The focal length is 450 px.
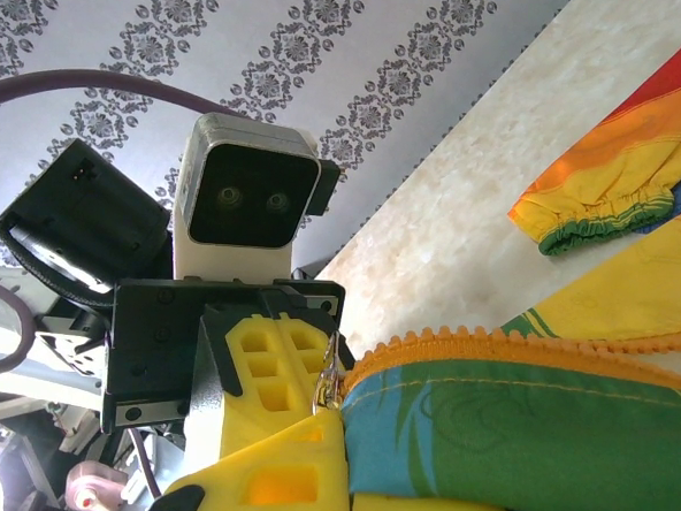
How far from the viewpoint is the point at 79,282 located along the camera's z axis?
0.737 ft

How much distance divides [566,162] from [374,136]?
0.336 m

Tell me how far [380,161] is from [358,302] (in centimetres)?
24.7

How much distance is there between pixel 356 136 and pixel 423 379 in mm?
606

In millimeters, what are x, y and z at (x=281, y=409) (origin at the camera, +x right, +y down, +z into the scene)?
(-19, 48, 141)

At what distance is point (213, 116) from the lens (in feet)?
0.523

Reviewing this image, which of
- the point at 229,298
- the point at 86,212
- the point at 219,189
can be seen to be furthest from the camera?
the point at 86,212

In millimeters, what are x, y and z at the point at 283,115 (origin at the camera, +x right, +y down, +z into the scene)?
(-78, -190, 622)

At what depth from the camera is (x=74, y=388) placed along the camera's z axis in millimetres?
371

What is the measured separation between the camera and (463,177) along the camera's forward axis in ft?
1.613

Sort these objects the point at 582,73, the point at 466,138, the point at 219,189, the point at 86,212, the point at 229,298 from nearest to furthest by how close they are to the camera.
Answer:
the point at 219,189 → the point at 229,298 → the point at 86,212 → the point at 582,73 → the point at 466,138

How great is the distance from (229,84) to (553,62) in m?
0.390

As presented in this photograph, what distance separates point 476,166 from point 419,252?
11.2 cm

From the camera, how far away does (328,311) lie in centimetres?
21.4

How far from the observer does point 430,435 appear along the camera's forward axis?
62mm

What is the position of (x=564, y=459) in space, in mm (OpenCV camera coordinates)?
(30, 28, 60)

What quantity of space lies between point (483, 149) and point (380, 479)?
0.480 m

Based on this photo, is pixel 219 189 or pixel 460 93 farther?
pixel 460 93

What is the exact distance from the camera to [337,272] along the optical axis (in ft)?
1.963

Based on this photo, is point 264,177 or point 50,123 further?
point 50,123

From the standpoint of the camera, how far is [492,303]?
0.351m

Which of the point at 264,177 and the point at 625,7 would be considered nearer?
the point at 264,177

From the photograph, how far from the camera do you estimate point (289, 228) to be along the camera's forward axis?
0.582ft
